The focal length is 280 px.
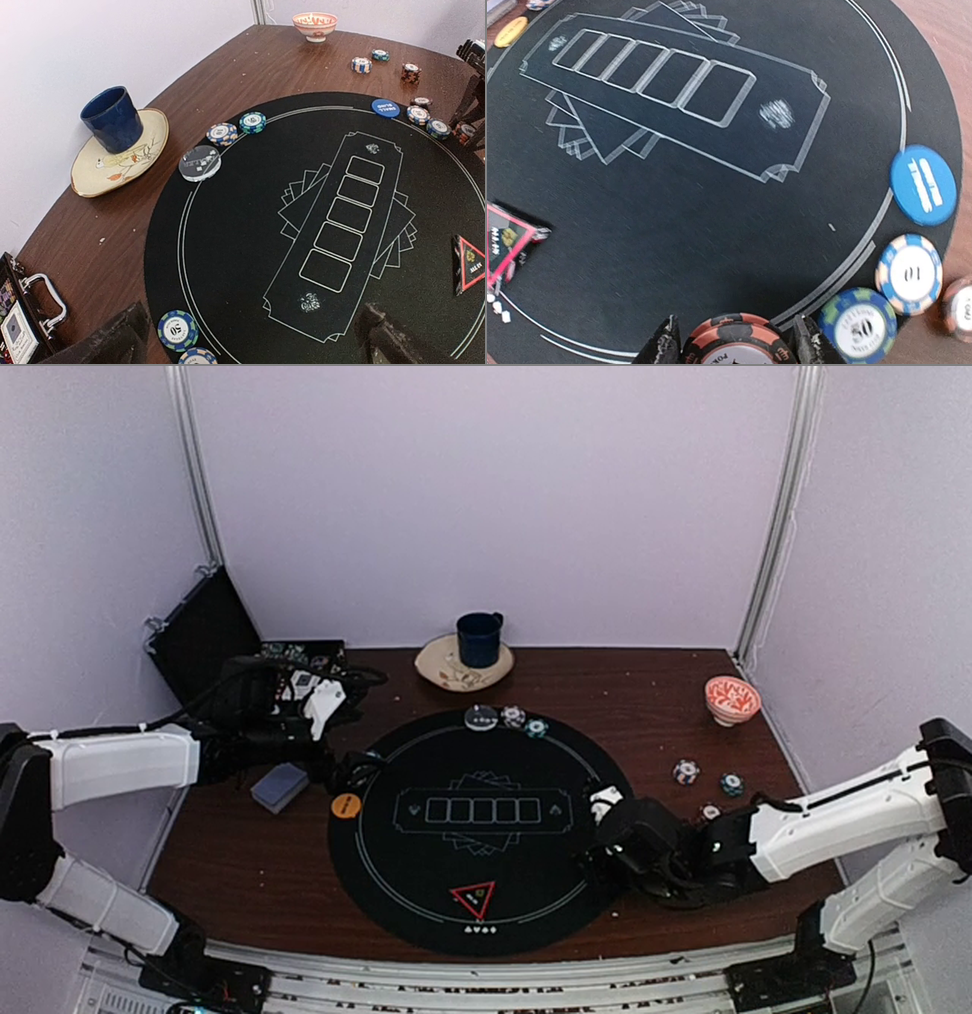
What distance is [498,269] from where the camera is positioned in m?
0.136

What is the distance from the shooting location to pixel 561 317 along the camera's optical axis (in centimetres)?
13.4

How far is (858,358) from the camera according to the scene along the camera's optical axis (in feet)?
0.357

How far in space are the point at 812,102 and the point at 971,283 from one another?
0.156m

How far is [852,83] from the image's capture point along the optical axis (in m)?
0.173

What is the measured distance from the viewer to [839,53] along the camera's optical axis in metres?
0.183

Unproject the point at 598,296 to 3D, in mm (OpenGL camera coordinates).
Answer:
(-73, -63, -138)

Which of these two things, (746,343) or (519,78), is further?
(519,78)

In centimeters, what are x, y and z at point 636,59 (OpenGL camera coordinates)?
(-7.1, 9.3, -19.5)

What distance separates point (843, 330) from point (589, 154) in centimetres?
17.8

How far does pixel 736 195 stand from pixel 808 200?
3.9 cm

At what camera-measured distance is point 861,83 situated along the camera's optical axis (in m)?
0.173

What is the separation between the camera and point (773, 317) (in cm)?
12.9

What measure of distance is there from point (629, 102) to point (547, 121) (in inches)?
2.80

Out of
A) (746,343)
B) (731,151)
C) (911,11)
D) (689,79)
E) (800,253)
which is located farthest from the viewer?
(911,11)

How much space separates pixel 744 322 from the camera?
0.085 metres

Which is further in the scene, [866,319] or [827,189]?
[827,189]

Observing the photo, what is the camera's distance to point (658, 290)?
138 mm

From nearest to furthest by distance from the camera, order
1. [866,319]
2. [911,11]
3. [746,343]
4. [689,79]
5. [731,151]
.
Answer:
[746,343] → [866,319] → [731,151] → [689,79] → [911,11]

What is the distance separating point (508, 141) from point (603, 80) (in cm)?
9.4

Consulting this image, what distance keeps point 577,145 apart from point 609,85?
5.0cm

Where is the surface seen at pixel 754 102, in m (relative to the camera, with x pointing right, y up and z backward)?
(0.016, 0.049, -0.172)

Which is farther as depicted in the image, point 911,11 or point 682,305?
point 911,11
